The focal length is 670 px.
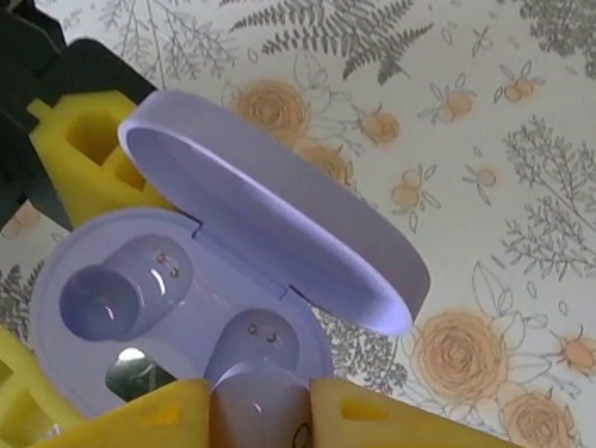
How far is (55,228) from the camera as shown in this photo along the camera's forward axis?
12.34 inches

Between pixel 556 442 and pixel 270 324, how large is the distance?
21.9 centimetres

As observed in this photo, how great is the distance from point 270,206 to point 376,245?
31mm

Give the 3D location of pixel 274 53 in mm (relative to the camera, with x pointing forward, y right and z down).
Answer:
(352, -13, -92)

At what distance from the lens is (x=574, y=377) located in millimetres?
307

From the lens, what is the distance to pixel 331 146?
13.22 inches

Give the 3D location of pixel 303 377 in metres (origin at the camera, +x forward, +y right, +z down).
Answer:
(0.125, 0.001, 0.028)

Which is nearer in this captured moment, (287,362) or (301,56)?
(287,362)

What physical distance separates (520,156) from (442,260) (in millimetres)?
70

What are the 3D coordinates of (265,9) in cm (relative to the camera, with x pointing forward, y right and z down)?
(36.0, -1.8, -12.0)

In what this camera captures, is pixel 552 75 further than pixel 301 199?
Yes

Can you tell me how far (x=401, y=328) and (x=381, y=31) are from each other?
10.77 inches

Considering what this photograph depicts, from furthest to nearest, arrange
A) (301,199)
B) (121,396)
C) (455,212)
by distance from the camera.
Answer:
(455,212)
(121,396)
(301,199)

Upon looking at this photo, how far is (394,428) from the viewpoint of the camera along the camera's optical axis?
0.078 m

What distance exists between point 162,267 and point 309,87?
23.4cm

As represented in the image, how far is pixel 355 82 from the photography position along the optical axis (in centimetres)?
34.8

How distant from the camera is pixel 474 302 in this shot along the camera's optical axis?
0.314 metres

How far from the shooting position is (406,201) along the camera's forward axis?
0.329 meters

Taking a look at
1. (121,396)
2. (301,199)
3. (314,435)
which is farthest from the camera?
(121,396)

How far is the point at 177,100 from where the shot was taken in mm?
103

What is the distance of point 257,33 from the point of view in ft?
1.165

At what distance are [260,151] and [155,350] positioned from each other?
0.149 feet

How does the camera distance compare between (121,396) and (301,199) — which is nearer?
(301,199)
